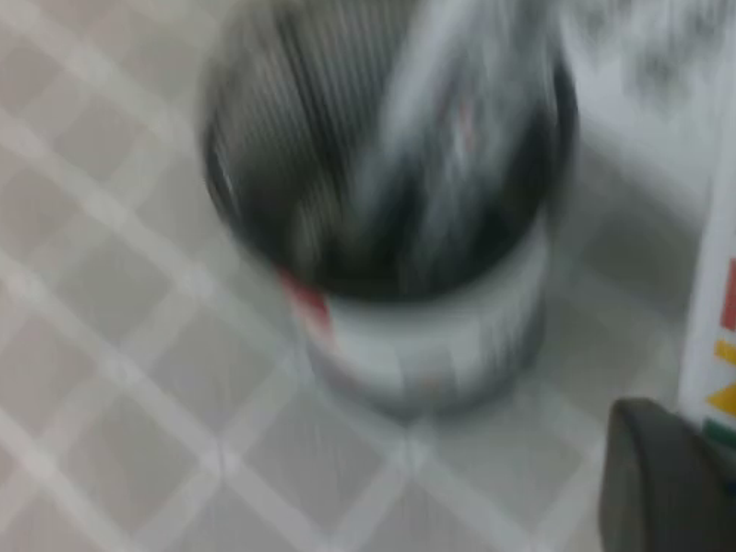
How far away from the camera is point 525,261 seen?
9.49 inches

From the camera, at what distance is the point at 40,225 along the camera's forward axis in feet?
1.182

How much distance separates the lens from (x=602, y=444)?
0.287 m

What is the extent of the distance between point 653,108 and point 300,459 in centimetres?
16.7

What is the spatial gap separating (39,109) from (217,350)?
14.3 centimetres

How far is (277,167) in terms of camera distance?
0.267 m

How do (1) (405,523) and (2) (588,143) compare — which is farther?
(2) (588,143)

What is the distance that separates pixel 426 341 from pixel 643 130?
0.358 ft

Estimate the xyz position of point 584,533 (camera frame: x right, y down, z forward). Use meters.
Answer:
(0.067, 0.080, 0.276)

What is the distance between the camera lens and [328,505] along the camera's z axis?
29.2cm

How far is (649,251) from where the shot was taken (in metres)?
0.315

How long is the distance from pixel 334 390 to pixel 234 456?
0.041 metres

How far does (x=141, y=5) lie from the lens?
401 mm

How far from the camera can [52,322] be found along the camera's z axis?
0.340 meters

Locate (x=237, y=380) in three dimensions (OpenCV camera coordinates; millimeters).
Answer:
(-47, 37, 318)

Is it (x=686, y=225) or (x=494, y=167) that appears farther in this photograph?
(x=686, y=225)

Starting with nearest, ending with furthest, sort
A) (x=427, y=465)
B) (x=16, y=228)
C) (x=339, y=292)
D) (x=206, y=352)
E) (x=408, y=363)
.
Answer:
1. (x=339, y=292)
2. (x=408, y=363)
3. (x=427, y=465)
4. (x=206, y=352)
5. (x=16, y=228)

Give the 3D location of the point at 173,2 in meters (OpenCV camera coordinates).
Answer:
(-0.085, -0.120, 0.399)

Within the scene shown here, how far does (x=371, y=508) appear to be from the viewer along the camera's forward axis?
29.0 centimetres

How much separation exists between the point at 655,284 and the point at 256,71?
0.502ft

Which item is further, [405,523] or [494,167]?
[405,523]

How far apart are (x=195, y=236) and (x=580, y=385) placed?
0.155 m

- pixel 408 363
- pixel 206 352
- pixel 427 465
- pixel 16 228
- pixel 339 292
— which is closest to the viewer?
pixel 339 292
